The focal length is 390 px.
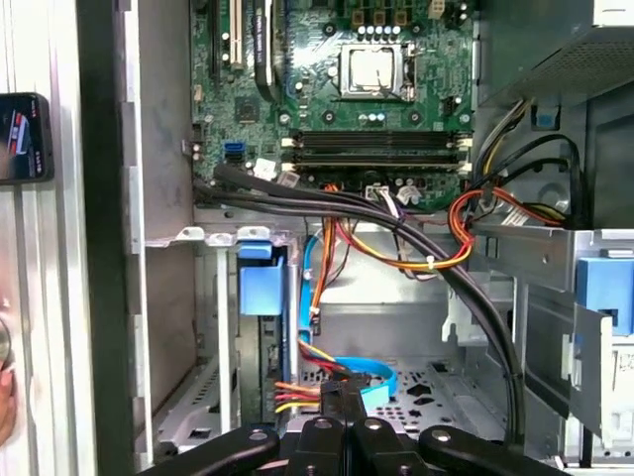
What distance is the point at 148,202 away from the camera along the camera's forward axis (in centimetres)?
26.4

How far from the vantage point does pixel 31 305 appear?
1.227ft

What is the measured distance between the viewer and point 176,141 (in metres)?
0.31

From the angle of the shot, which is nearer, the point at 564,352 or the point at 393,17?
the point at 564,352

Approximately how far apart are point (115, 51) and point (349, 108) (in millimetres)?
199

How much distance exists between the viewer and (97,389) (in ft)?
0.65

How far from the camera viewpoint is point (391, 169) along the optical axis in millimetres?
331

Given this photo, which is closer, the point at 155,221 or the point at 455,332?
the point at 155,221

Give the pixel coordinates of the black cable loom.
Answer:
(327,204)

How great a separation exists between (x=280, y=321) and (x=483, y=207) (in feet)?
0.73

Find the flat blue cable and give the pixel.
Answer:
(389, 378)

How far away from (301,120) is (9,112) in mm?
262

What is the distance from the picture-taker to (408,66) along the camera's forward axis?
1.099 ft

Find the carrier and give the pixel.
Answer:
(259,290)

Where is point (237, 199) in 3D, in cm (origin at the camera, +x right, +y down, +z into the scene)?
(-5.9, -3.1, 28.7)

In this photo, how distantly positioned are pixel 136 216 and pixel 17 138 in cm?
24.5

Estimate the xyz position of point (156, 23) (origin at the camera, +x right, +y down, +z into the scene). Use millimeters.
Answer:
(-114, -155, 274)

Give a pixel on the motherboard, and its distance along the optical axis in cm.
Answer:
(327, 89), 33.9 cm

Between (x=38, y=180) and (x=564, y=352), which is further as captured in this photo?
(x=38, y=180)

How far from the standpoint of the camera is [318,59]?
338 millimetres

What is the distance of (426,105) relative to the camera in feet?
1.11
